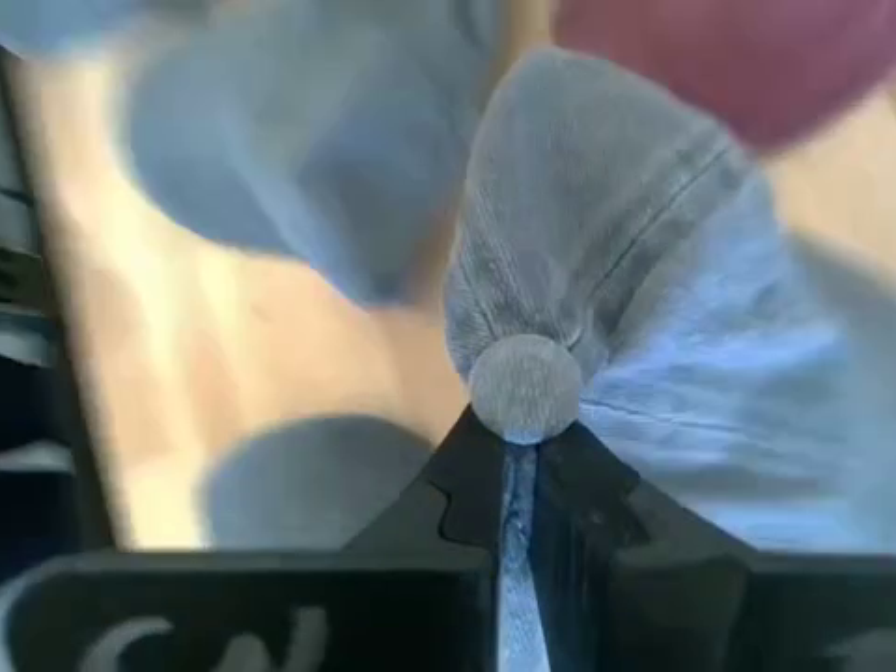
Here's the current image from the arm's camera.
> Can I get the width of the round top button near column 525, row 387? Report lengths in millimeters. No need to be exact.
about 17 mm
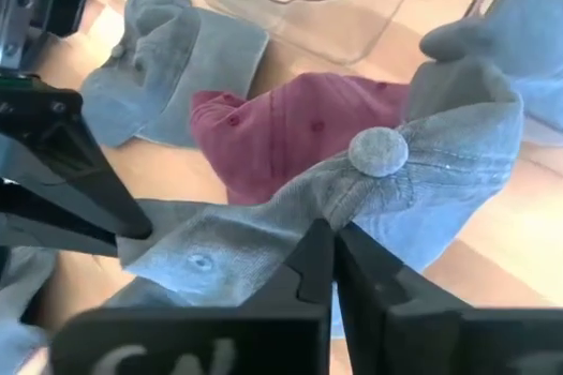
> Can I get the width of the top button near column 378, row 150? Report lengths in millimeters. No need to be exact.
about 20 mm
